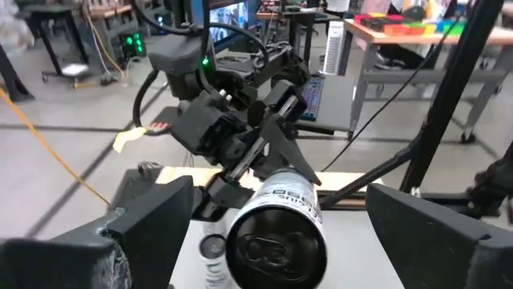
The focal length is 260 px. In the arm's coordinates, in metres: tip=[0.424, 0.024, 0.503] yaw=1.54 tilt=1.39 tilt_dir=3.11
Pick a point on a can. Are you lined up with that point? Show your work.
Can: at (276, 255)
Going straight down, the gripper lands at: (277, 258)
Gap right in the picture ≈ -0.001 m
Gap up in the picture ≈ 0.002 m
Picture right, in the arm's axes = (cos(yaw), sin(yaw)) = (cos(1.54), sin(1.54)) = (0.031, 1.000)
Picture up, in the arm's axes = (-sin(yaw), cos(yaw)) = (-1.000, 0.031)
Move = gap right × picture right + gap up × picture up = -0.001 × (0.031, 1.000) + 0.002 × (-1.000, 0.031) = (-0.002, -0.001) m
Target = tip + move = (0.424, 0.024) + (-0.002, -0.001) = (0.422, 0.023) m
Distance to move = √((-0.002)² + (-0.001)²) = 0.002 m
Lined up (within 0.02 m)? 0.002 < 0.02, so yes
